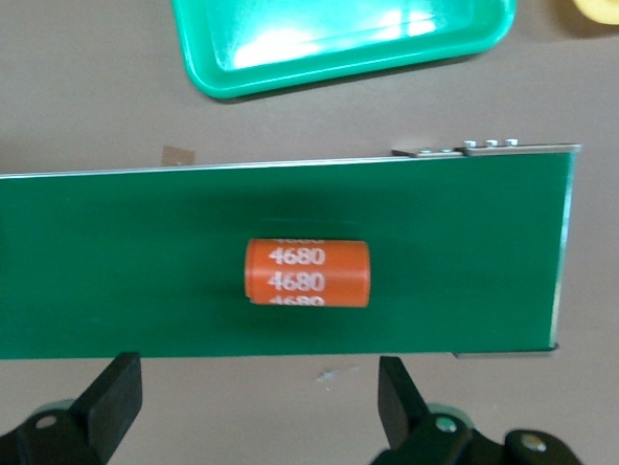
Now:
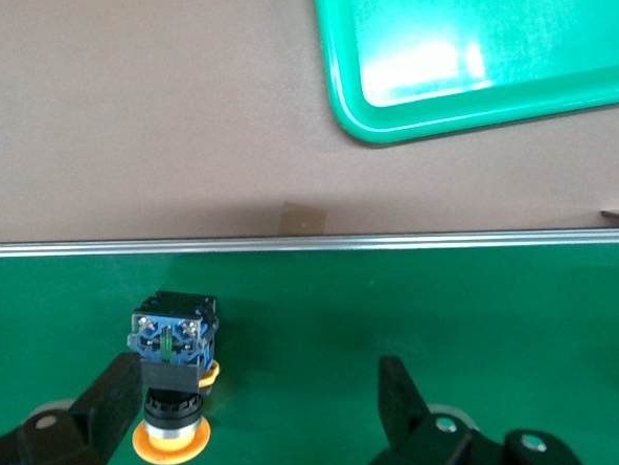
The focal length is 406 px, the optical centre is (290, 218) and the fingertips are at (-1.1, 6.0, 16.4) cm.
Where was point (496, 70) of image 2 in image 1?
[315, 44]
